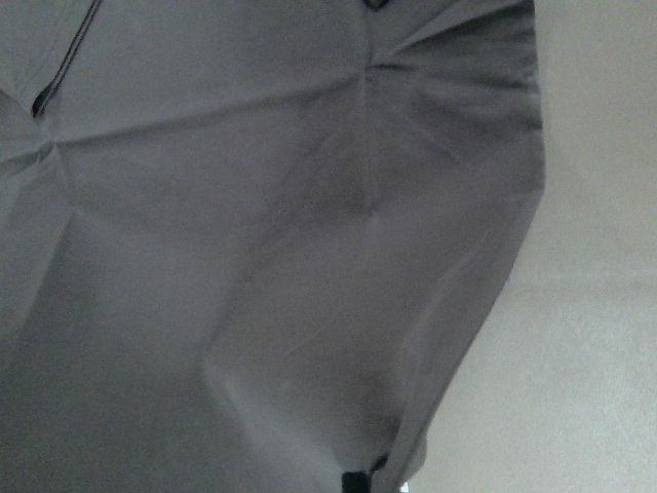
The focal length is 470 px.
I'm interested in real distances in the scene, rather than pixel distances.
**How far apart, point to point, are the spot at pixel (275, 159) and the spot at pixel (169, 251)? No need to be exact.**
Around 12 cm.

**Guess how far the spot at pixel (275, 159) is from the lens. No need to be exact.**
Approximately 35 cm.

**How far off is the spot at pixel (163, 245) from whoever took this picture? No need to be exact.**
It's 39 cm away.

**For this image, determine the depth of the spot at pixel (626, 289). No need to be exact.**
The camera is 30 cm from the spot at pixel (626, 289).

